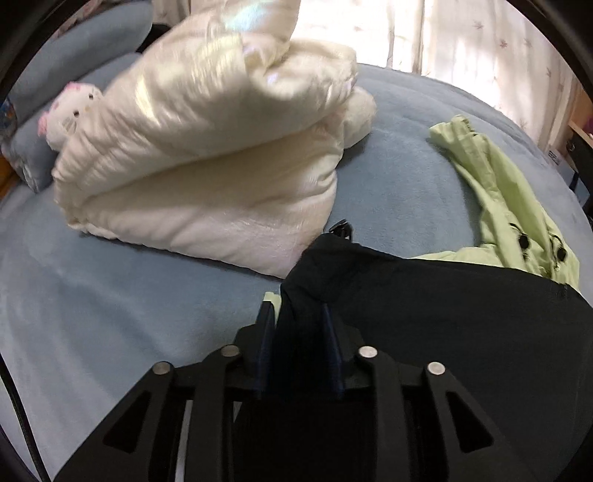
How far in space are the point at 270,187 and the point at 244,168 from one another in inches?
0.83

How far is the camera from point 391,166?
0.734 feet

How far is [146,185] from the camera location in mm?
139

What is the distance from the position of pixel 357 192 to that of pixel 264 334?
16.0cm

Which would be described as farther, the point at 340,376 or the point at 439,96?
the point at 439,96

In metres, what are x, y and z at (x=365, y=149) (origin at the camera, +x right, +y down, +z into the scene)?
(0.081, -0.117, 0.239)

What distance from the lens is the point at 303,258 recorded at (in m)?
0.138

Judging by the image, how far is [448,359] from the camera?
105mm

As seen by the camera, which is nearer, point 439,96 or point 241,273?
point 241,273

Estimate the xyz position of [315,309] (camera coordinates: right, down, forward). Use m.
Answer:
(0.011, 0.033, 0.125)

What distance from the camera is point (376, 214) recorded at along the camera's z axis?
190mm

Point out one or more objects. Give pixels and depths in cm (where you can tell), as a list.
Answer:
- large black fabric garment (462, 318): 11.8 cm
- lime-green jacket (497, 193)

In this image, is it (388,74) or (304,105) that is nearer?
(304,105)

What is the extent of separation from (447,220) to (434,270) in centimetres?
8.8

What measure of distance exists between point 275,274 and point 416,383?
4.47 inches

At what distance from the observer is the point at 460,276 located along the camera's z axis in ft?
0.439

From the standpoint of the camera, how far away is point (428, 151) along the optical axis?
0.247 m

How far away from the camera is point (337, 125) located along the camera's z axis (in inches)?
6.57
